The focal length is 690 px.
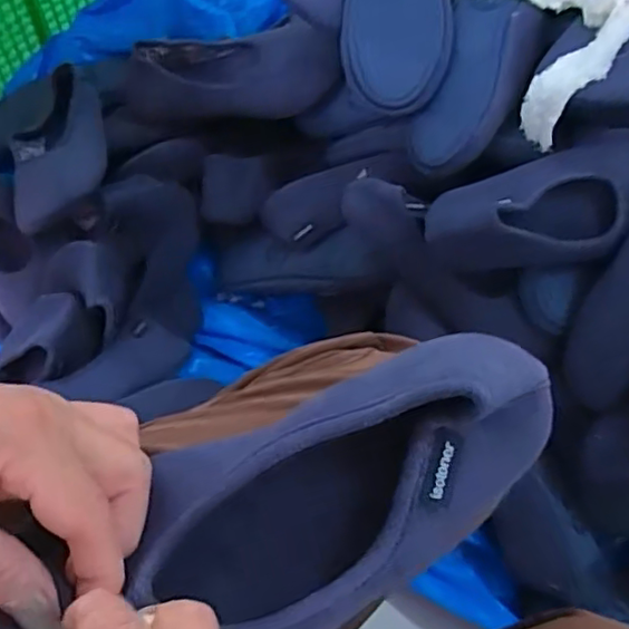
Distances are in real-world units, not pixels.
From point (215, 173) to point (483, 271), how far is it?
1.075 ft

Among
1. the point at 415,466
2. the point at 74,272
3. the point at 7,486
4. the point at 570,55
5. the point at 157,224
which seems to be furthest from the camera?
the point at 157,224

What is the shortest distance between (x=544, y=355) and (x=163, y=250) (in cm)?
42.5

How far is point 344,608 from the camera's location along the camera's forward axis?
265 mm

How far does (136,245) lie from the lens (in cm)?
76.9

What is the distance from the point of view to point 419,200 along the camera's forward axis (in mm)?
654

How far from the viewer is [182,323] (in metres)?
0.840

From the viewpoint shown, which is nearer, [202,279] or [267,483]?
[267,483]

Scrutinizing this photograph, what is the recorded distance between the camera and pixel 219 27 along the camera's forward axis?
3.015ft

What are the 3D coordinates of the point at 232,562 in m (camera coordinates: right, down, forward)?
(-0.033, 0.099, 0.278)

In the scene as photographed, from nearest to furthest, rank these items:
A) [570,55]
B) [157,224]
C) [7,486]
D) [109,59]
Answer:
[7,486] < [570,55] < [157,224] < [109,59]

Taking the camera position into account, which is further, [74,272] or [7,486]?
[74,272]

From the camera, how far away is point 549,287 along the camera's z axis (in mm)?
631

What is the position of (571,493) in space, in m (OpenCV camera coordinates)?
(0.257, 0.179, 0.693)

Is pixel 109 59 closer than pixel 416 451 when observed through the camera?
No

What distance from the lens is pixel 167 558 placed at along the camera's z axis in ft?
0.878

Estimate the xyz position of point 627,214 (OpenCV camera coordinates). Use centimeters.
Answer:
(27.7, -8.8, 61.3)

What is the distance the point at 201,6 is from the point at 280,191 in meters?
0.328

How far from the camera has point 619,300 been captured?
0.622 m

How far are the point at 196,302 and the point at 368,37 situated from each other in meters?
0.365

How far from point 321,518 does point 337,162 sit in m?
0.528

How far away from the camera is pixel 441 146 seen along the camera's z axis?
0.648m

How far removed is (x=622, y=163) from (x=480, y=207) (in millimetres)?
159
